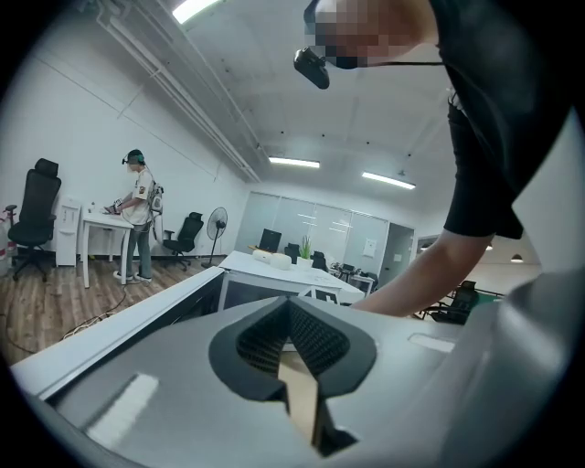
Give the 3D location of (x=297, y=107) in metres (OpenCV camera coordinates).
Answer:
(0.149, -2.770, 2.425)

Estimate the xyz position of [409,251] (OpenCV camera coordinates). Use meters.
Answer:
(3.607, 0.603, 3.418)

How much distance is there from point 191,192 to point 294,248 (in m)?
2.828

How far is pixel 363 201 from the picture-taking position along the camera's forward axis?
3.701m

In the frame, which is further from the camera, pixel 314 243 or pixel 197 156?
pixel 314 243

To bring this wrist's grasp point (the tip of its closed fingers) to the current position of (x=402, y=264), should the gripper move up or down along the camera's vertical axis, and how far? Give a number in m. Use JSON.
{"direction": "down", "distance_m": 0.955}

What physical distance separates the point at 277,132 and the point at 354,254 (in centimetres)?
407.9

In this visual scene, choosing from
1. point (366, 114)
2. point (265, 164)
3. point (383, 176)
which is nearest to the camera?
point (366, 114)

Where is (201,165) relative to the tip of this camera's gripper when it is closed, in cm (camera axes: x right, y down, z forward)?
(-197.3, -151.6, 243.8)

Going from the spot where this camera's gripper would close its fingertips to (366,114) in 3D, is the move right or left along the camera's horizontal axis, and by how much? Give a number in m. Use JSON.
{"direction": "right", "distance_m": 1.513}

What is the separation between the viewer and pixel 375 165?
3371 mm

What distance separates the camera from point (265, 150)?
13.449 ft

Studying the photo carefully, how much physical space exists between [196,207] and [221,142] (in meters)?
1.634

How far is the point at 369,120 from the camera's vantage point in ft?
7.063

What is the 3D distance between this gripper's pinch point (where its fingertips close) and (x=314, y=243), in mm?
3794

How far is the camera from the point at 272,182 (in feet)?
13.937

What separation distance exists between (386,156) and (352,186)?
49.27 inches

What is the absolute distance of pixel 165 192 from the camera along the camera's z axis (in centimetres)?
196.9

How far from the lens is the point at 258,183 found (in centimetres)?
433.9

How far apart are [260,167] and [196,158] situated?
2.059 m

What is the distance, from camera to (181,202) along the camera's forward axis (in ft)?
7.754

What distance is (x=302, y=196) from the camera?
4.044m

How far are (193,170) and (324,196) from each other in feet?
11.171

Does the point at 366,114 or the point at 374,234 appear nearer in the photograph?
the point at 366,114

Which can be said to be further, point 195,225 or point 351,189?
point 351,189

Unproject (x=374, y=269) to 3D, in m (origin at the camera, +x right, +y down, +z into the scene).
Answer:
(2.375, 1.058, 3.493)

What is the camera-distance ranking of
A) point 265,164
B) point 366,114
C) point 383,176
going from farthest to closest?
point 265,164
point 383,176
point 366,114
